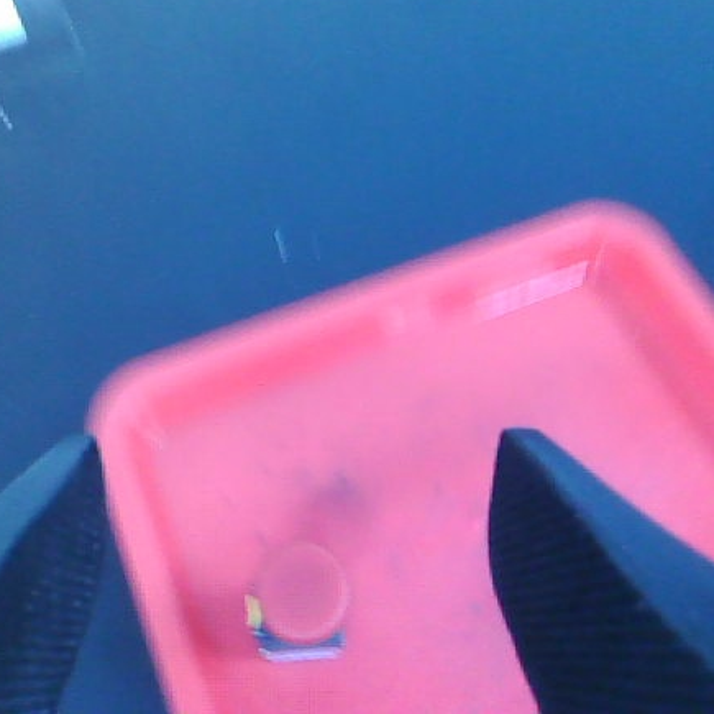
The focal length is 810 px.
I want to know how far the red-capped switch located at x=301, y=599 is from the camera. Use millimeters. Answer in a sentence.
The range from the camera to the red-capped switch located at x=301, y=599 is 327mm.
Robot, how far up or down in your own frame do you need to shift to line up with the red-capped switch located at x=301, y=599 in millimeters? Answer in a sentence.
In the wrist camera image, the vertical offset of the red-capped switch located at x=301, y=599 from the gripper's pointing line is 166mm down.
